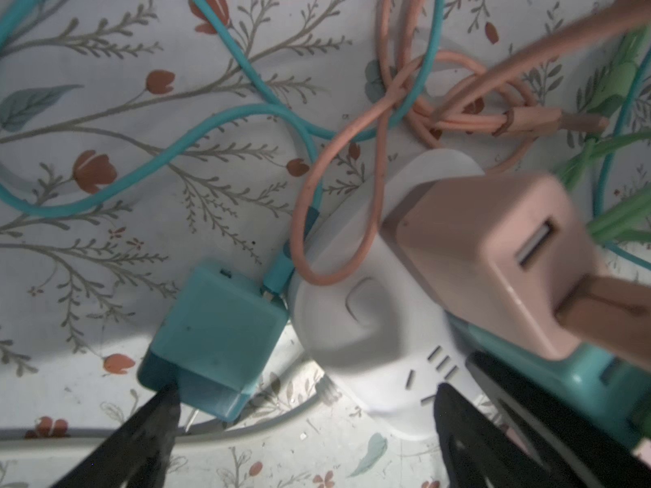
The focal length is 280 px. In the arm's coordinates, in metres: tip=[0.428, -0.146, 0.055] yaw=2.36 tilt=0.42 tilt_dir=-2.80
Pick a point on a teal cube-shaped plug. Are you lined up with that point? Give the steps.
Teal cube-shaped plug: at (212, 346)
Where the gripper would land: (287, 348)
Offset right in the picture ≈ -0.031 m
Offset up in the picture ≈ 0.016 m
Picture right, in the arm's axes = (cos(yaw), sin(yaw)) = (cos(2.36), sin(2.36)) = (-0.710, 0.704)
Picture up, in the arm's axes = (-sin(yaw), cos(yaw)) = (-0.704, -0.710)
Move = offset right * picture right + offset up * picture up = -0.031 * (-0.710, 0.704) + 0.016 * (-0.704, -0.710) = (0.011, -0.033) m
Goal = tip + move = (0.428, -0.146) + (0.011, -0.033) = (0.439, -0.179) m
Distance to move = sqrt(0.011^2 + (-0.033)^2) = 0.035 m
Lined up (within 0.02 m)? 0.035 >= 0.02, so no
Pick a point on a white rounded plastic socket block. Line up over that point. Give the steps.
White rounded plastic socket block: at (374, 331)
Where the gripper would land: (287, 348)
Offset right in the picture ≈ 0.030 m
Offset up in the picture ≈ 0.018 m
Picture right, in the arm's axes = (cos(yaw), sin(yaw)) = (cos(2.36), sin(2.36)) = (-0.710, 0.704)
Picture up, in the arm's axes = (-sin(yaw), cos(yaw)) = (-0.704, -0.710)
Move = offset right * picture right + offset up * picture up = 0.030 * (-0.710, 0.704) + 0.018 * (-0.704, -0.710) = (-0.034, 0.008) m
Goal = tip + move = (0.428, -0.146) + (-0.034, 0.008) = (0.394, -0.138) m
Distance to move = sqrt((-0.034)^2 + 0.008^2) = 0.035 m
Already lined up (within 0.02 m)? 0.035 >= 0.02, so no
